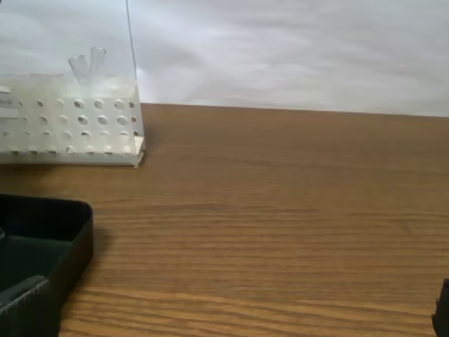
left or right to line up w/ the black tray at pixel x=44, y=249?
Left
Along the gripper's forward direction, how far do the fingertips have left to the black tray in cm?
20.0 cm
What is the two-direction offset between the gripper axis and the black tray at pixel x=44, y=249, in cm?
Left 18.3 cm and down 14.3 cm
